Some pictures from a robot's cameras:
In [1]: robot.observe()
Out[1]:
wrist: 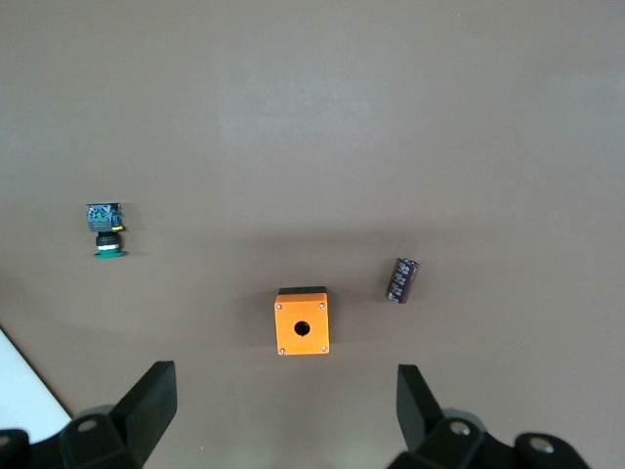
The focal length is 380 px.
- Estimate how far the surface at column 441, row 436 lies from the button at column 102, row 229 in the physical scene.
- 55 cm
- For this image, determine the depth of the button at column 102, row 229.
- 53 cm
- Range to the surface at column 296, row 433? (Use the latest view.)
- 62 cm
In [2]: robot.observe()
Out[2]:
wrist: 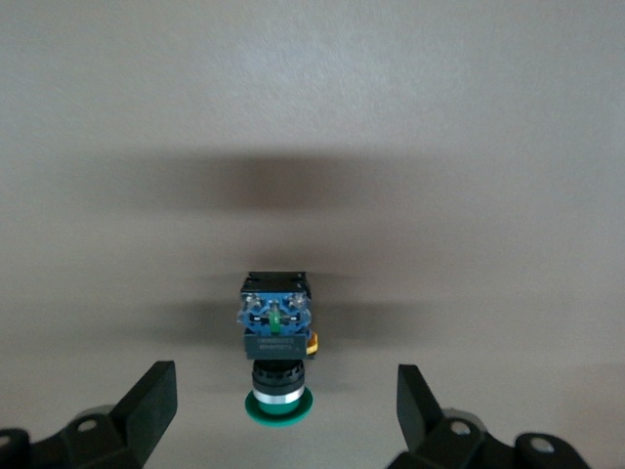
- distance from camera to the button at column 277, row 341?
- 19 cm
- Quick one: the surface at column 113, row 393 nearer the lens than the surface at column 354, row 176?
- No
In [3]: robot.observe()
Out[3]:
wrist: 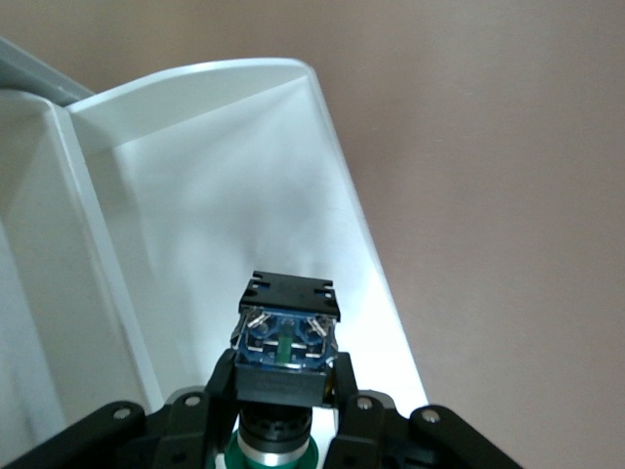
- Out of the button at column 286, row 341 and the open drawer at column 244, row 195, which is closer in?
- The button
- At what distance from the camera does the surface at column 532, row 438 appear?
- 31 cm
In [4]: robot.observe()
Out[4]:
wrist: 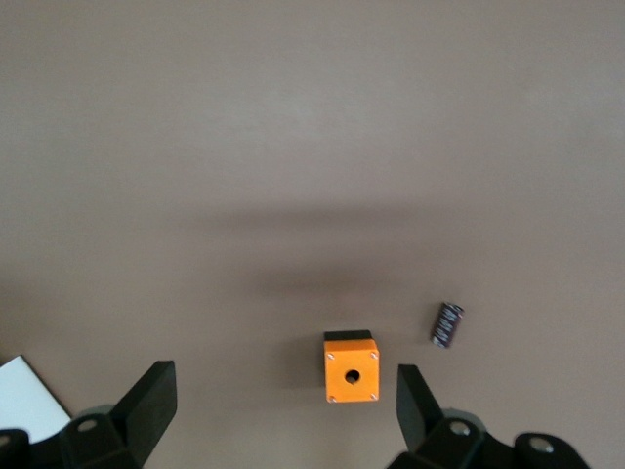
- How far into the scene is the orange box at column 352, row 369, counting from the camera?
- 53 cm
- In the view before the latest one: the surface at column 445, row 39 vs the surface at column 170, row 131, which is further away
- The surface at column 445, row 39
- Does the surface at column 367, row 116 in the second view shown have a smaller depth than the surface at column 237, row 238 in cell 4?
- Yes
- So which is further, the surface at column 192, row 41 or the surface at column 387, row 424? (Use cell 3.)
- The surface at column 192, row 41
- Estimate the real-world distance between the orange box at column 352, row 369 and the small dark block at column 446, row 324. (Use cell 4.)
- 15 cm
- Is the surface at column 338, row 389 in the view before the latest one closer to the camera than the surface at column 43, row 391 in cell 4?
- Yes
